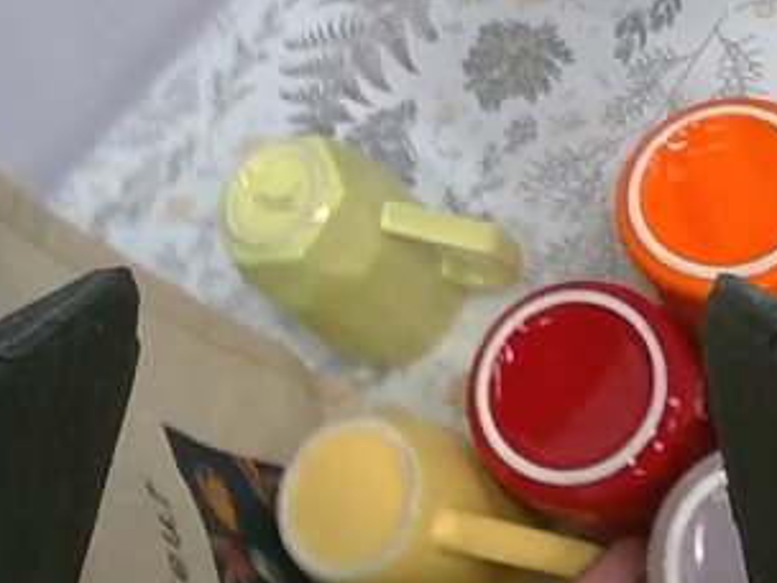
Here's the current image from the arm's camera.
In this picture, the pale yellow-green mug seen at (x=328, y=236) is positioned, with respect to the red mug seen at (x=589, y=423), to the left.
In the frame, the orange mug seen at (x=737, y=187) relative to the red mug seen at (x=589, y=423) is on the right.
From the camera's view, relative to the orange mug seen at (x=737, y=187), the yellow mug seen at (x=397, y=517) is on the left.
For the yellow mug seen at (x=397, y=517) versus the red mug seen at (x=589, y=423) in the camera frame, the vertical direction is down.
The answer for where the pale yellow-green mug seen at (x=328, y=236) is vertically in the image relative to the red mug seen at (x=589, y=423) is up.
